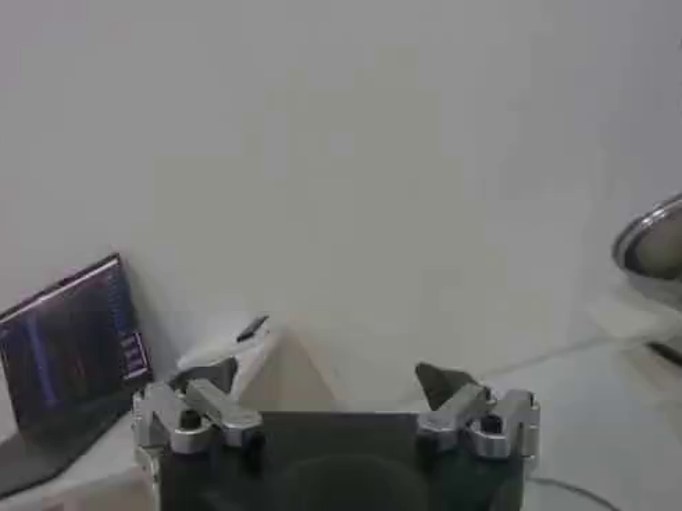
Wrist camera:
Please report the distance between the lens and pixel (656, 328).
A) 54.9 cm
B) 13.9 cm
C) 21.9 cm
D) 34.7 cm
D)
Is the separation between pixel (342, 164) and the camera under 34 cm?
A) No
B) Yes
A)
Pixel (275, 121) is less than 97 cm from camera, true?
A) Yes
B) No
A)
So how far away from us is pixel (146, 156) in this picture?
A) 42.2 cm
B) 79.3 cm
B)
